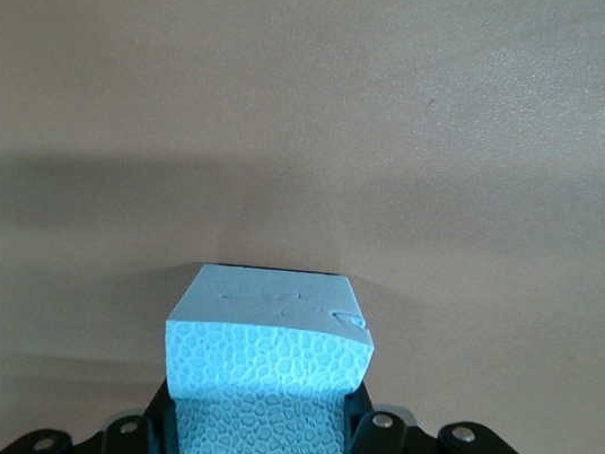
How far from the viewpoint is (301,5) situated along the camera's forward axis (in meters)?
0.167

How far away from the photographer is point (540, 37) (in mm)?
169

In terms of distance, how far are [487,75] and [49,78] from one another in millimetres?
176

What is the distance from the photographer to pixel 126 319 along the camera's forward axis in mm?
193

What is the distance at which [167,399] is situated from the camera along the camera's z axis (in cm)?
13.0

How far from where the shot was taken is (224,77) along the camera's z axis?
0.565 ft

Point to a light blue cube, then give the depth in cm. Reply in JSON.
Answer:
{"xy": [265, 386], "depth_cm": 12.6}

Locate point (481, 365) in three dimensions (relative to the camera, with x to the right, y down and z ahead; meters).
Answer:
(0.079, 0.062, 0.195)

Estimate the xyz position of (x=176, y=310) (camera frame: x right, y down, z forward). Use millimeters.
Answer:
(-38, 25, 129)

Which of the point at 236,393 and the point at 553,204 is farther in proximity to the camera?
the point at 553,204

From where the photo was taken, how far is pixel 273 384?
12.6 centimetres

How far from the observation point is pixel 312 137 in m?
0.176

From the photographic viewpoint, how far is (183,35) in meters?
0.170

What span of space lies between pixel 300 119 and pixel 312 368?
3.83 inches

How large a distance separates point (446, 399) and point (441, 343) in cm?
2.7

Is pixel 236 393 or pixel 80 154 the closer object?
pixel 236 393

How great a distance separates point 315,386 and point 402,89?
0.116 metres

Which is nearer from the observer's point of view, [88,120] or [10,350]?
[88,120]
